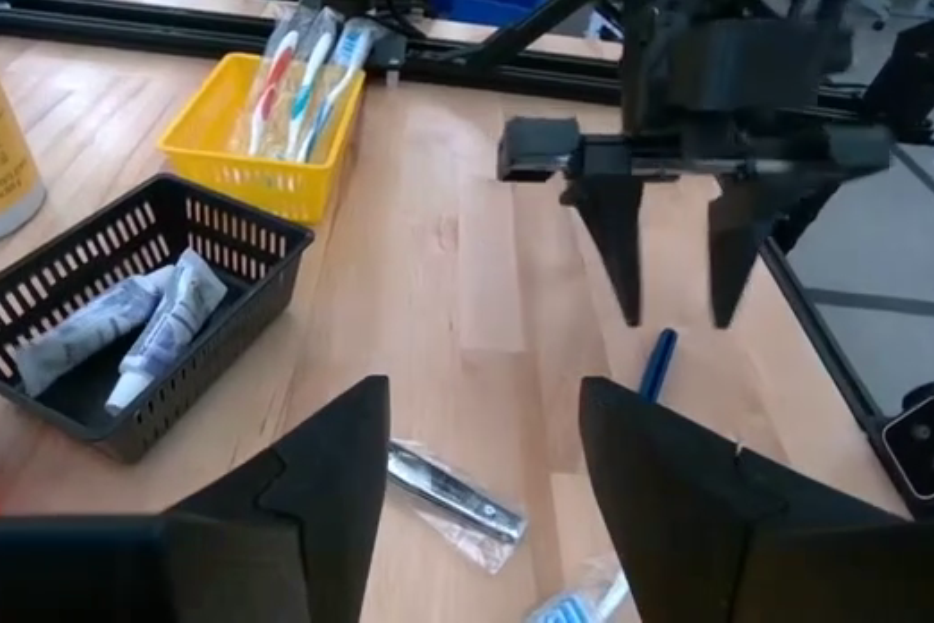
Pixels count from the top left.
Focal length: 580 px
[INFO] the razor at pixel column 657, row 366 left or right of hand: right
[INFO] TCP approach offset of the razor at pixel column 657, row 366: 218 millimeters
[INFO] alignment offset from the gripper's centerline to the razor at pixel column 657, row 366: right: 122 millimeters / down: 97 millimeters
